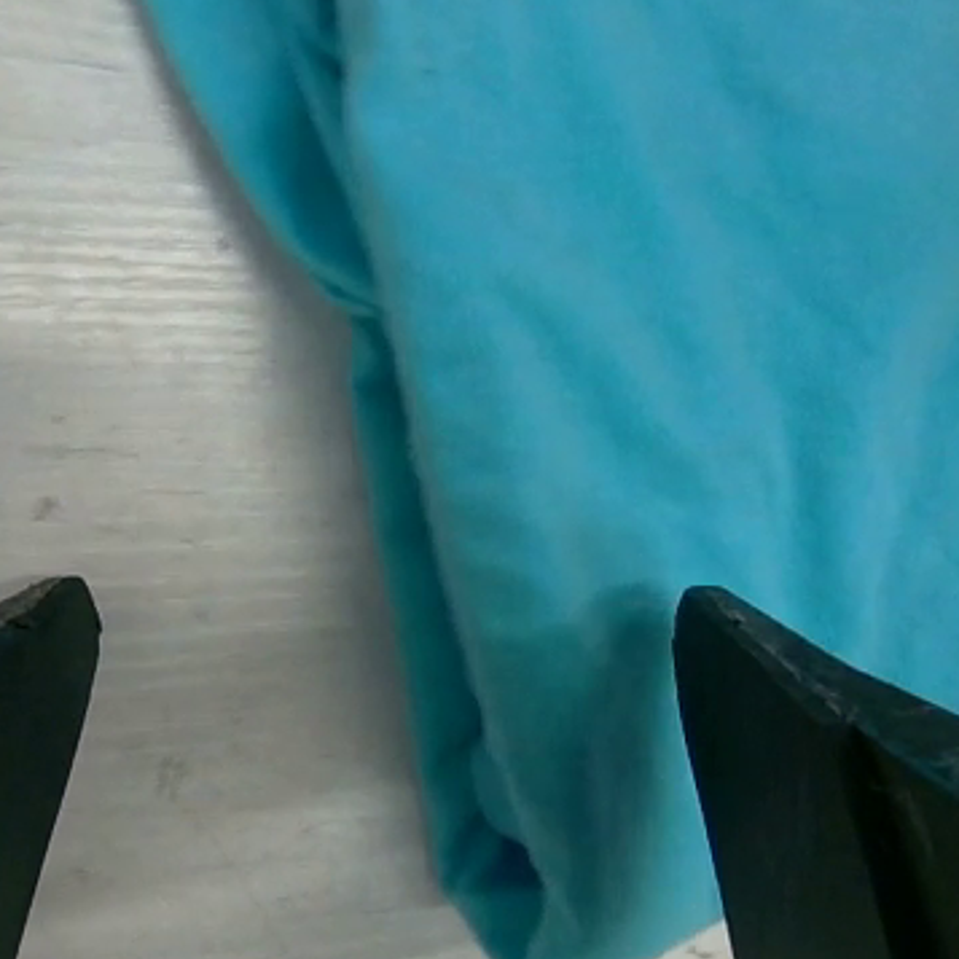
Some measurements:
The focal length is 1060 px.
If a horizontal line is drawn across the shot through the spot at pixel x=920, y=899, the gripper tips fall above it.
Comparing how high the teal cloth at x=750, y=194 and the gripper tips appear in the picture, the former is higher.
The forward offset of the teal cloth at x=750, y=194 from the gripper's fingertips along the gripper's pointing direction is 6.0cm.
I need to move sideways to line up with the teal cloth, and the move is 5.8cm right.
